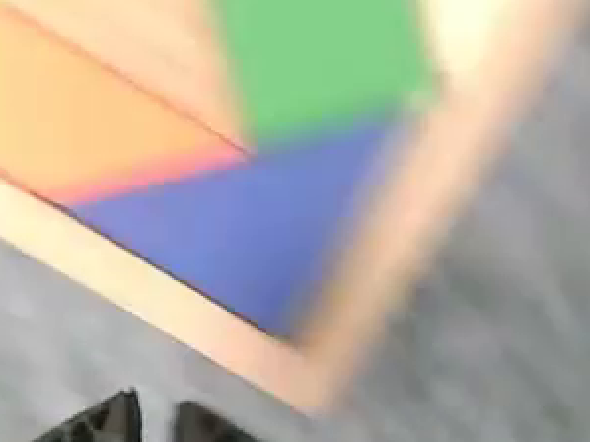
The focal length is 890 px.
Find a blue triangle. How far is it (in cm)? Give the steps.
Location: (245, 231)
Edges: (237, 167), (288, 333)
Apparent span = sqrt((288 - 237)**2 + (333 - 167)**2) = 174 px
Actual span ~ 3.4 cm
Distance = focal length * actual span / apparent span = 890 * 3.4 / 174 = 17.4 cm
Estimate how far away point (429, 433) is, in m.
0.182
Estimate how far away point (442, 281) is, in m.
0.176
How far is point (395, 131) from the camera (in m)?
0.163
